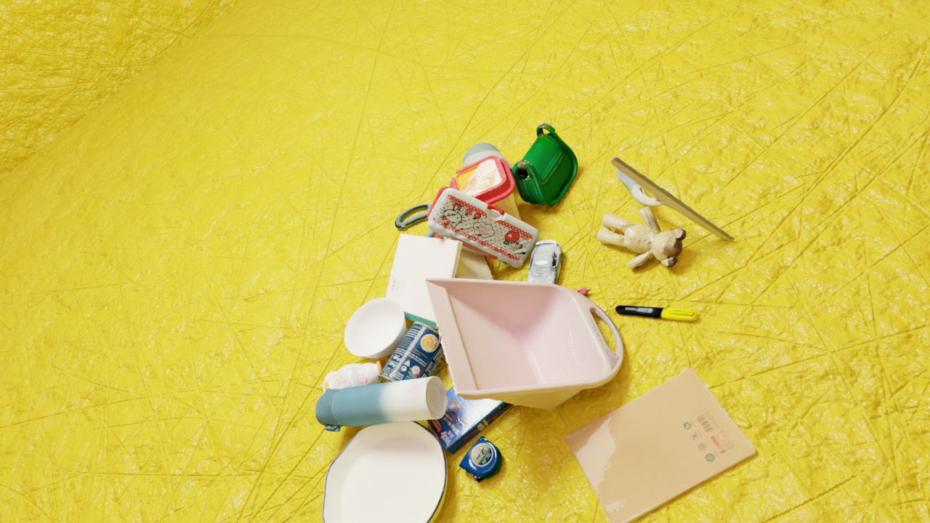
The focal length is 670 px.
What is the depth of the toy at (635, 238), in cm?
109.9
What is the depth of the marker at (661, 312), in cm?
102.3
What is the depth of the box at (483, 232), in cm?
114.9
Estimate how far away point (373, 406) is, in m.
1.004
